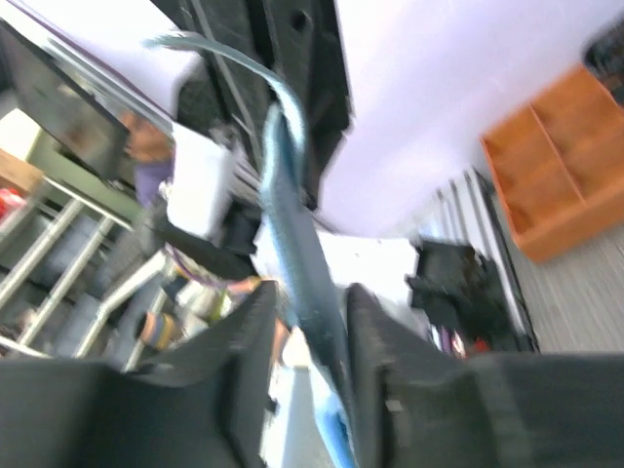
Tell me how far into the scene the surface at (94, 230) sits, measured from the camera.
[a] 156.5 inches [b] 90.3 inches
a
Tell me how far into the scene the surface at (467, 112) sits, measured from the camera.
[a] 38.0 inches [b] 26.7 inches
b
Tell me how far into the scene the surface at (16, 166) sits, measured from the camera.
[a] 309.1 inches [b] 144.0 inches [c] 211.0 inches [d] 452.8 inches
b
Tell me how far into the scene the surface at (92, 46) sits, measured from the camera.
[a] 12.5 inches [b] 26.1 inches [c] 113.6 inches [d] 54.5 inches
b
